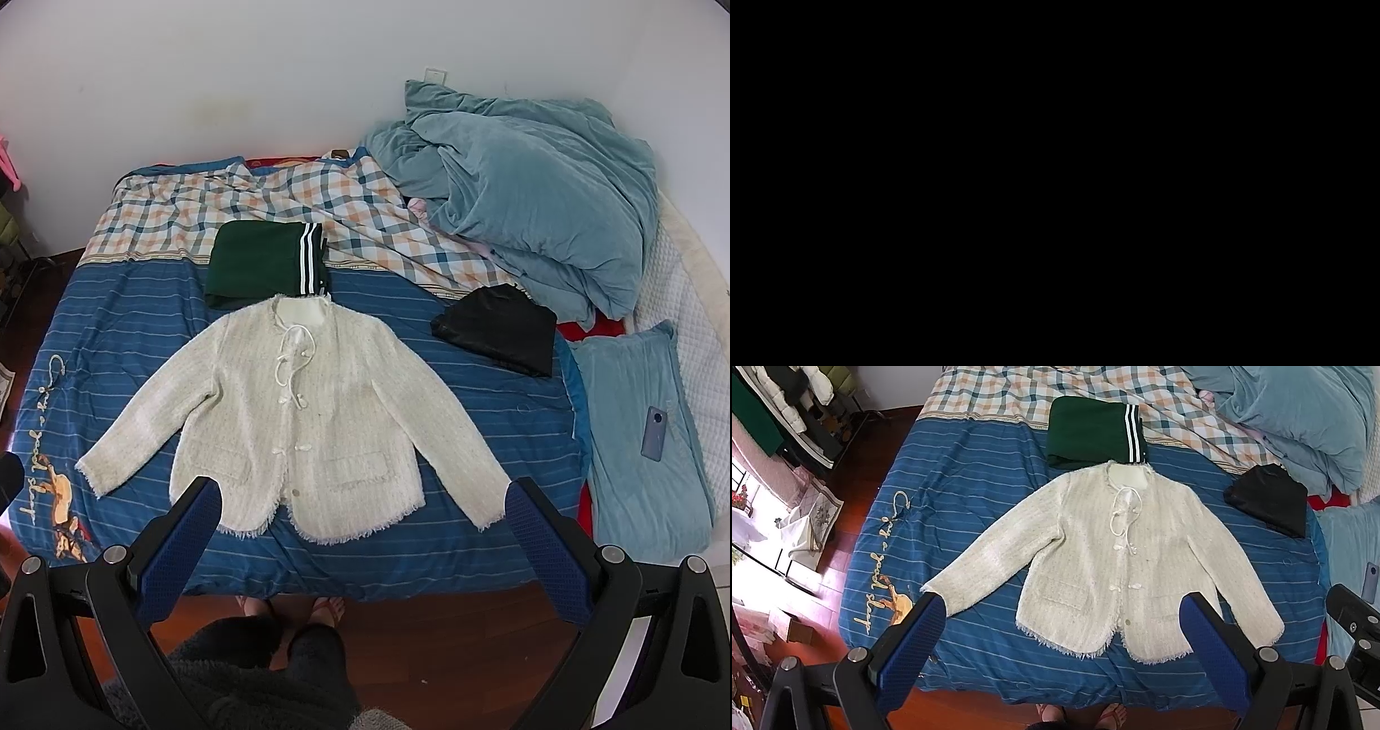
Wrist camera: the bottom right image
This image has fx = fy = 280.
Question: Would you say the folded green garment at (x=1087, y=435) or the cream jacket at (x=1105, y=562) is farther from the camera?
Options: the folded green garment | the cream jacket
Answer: the folded green garment

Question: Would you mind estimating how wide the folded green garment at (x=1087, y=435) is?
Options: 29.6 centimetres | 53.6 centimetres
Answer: 29.6 centimetres

